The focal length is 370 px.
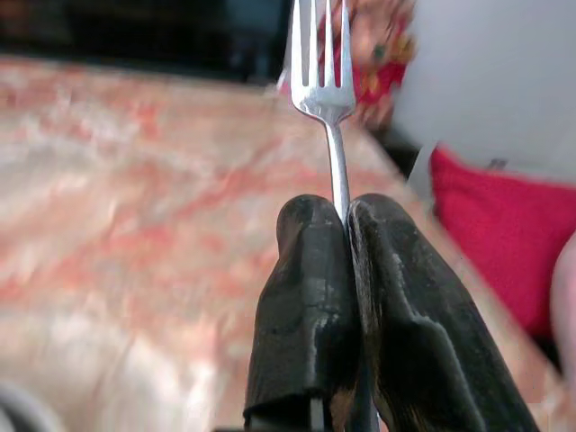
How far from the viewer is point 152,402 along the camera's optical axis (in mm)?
211

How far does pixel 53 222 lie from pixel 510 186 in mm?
834

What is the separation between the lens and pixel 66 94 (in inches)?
23.48

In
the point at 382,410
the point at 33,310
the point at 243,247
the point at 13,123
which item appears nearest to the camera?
the point at 382,410

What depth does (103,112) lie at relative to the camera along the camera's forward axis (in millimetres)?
556

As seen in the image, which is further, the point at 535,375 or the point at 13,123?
the point at 13,123

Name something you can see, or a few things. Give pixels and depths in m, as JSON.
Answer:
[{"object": "fork", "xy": [328, 99], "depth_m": 0.126}]

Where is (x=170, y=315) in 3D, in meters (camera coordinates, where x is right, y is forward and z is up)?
(-0.086, 0.265, -0.075)

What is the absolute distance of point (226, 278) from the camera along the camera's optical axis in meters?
0.306

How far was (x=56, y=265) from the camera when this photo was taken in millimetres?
288

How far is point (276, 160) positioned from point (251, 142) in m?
0.064

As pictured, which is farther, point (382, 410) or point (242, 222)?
point (242, 222)

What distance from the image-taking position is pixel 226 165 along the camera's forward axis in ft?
1.559

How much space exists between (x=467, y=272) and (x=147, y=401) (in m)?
0.327

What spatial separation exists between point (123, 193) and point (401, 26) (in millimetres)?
1080

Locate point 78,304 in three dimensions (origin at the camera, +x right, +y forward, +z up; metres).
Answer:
(-0.152, 0.261, -0.066)

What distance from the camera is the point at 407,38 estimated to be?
111.6 centimetres

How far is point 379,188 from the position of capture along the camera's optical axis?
1.633 feet
